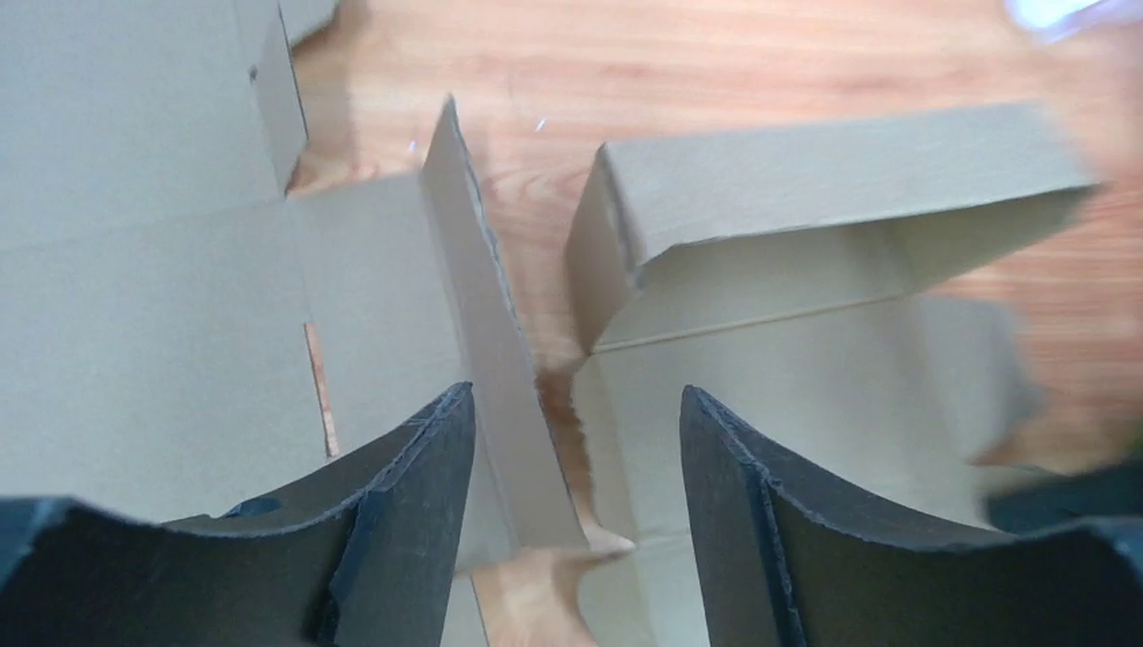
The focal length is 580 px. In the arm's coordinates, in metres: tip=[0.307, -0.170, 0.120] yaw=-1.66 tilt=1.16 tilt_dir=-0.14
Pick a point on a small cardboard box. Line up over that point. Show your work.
Small cardboard box: at (804, 306)
Spot straight below the gripper: (543, 436)
Offset right in the picture ≈ 0.131 m
Offset up in the picture ≈ 0.067 m
Picture right, in the arm's axes = (cos(yaw), sin(yaw)) = (cos(-1.66), sin(-1.66)) = (-0.089, -0.996)
Picture up, in the arm's axes = (-sin(yaw), cos(yaw)) = (0.996, -0.089)
Move = offset right × picture right + offset up × picture up = 0.131 × (-0.089, -0.996) + 0.067 × (0.996, -0.089) = (0.055, -0.136) m
Target = tip + move = (0.307, -0.170) + (0.055, -0.136) = (0.362, -0.306) m
Distance to move = √(0.055² + (-0.136)²) = 0.147 m
Already lined up (within 0.02 m)? 0.147 ≥ 0.02, so no
